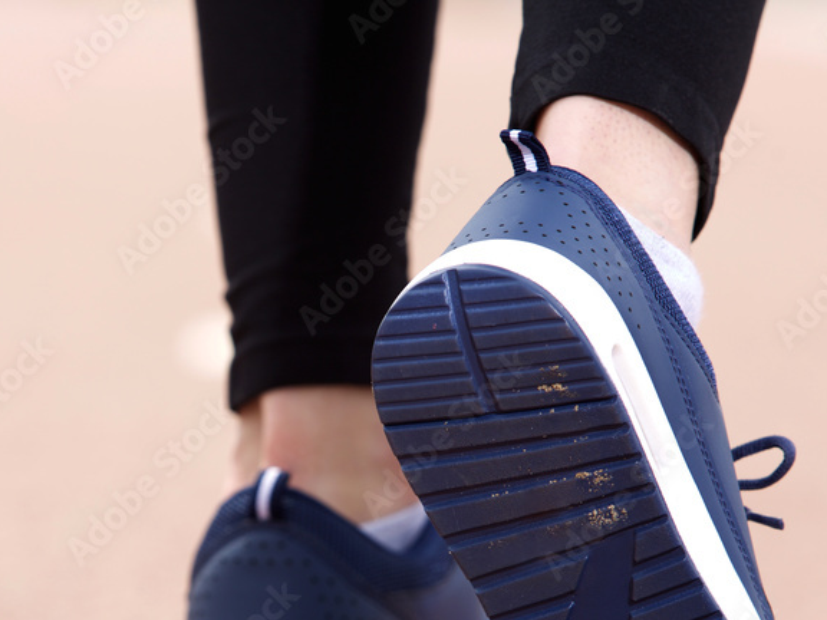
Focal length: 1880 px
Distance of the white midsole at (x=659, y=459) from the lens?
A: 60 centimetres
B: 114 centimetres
A: 60 centimetres
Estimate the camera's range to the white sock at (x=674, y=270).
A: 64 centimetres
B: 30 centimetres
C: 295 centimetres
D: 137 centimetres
A: 64 centimetres
